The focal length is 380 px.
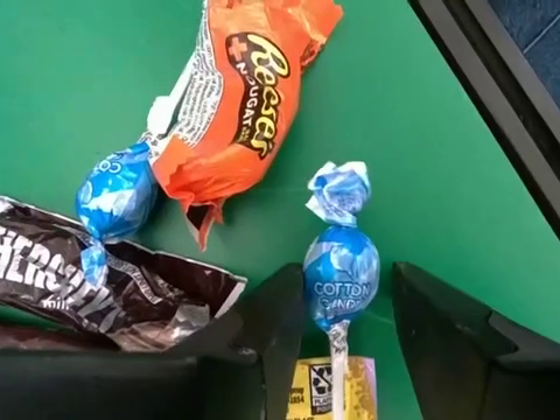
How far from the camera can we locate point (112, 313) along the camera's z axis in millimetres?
96

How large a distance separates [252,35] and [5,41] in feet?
0.279

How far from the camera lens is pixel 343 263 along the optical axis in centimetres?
8.8

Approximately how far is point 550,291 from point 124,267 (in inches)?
4.60

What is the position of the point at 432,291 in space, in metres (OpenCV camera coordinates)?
(0.033, 0.018, 0.080)

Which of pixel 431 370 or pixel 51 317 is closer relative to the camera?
pixel 431 370

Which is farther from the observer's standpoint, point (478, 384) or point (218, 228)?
point (218, 228)

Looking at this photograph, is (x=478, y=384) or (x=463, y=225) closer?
(x=478, y=384)

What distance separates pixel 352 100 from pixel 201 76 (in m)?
0.044

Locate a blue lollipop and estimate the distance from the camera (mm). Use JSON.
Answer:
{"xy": [341, 268], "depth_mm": 87}

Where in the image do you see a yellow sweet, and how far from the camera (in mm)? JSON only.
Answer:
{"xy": [327, 386], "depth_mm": 93}

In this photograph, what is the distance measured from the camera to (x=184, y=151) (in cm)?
9.2

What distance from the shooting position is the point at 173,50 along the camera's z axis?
0.119 meters

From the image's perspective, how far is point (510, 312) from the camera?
10.1 cm

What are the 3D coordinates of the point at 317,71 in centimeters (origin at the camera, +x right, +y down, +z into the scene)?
(1.2, -4.2, 11.4)

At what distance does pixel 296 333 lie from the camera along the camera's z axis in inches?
3.41

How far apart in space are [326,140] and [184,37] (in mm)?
55

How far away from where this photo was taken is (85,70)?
12.0cm

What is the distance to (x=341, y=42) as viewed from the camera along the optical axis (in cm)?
11.5
